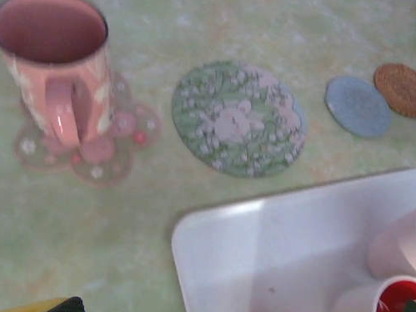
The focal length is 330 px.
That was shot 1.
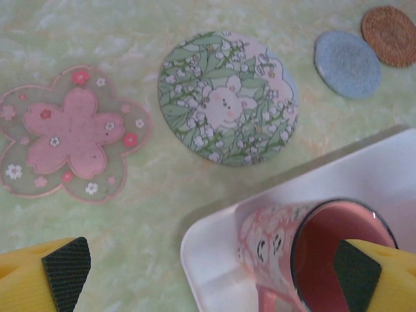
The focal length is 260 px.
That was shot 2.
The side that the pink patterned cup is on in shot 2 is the right.
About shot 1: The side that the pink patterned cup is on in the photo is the left.
